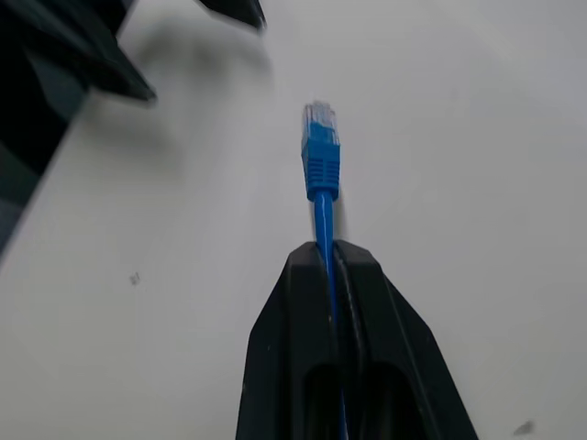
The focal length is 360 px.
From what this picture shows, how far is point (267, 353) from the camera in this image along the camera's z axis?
0.204 ft

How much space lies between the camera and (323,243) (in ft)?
0.329

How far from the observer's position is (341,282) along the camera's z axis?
0.076 meters

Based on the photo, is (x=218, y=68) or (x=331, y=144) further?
(x=218, y=68)

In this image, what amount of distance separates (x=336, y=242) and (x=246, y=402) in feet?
0.168

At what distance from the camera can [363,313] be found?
6.6 cm

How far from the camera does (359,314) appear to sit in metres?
0.068

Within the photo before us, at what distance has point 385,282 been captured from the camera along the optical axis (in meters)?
0.073

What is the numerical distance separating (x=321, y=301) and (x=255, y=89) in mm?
159

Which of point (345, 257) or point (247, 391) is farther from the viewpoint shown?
point (345, 257)

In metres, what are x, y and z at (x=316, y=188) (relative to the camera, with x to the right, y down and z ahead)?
(0.008, -0.010, 0.114)

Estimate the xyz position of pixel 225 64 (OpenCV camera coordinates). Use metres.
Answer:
(-0.038, -0.090, 0.207)

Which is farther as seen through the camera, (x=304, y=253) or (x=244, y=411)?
(x=304, y=253)

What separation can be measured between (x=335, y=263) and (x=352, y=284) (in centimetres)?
1.4

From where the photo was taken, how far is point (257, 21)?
171mm

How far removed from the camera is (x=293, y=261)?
0.267 ft
